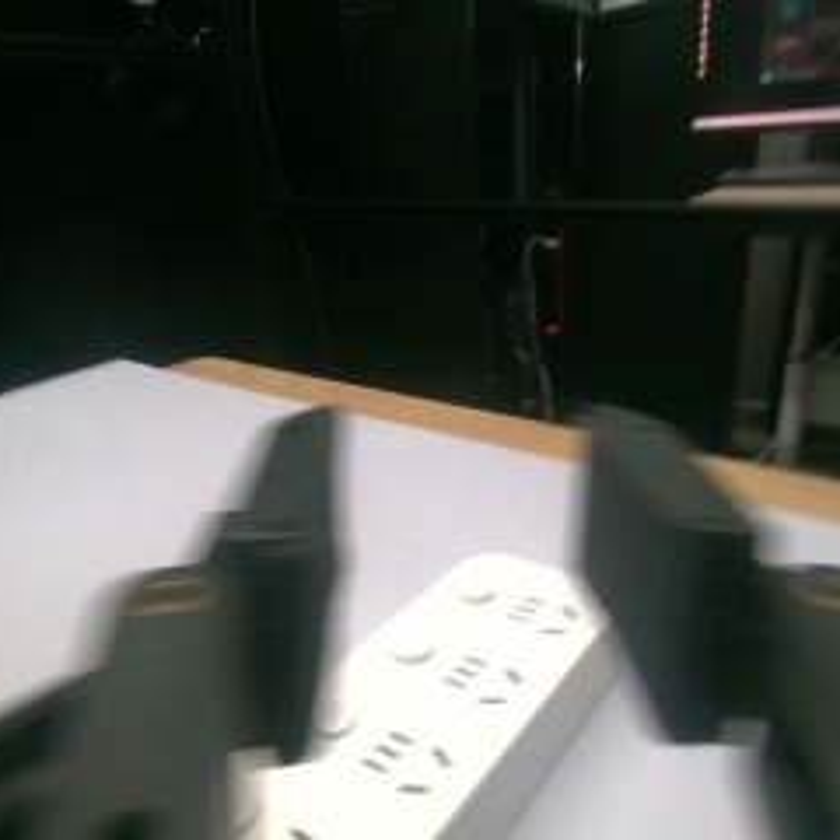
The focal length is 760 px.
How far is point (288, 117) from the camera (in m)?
1.64
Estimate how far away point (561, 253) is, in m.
2.26
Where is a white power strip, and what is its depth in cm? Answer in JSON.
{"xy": [467, 691], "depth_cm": 25.1}
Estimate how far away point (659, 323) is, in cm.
221.3
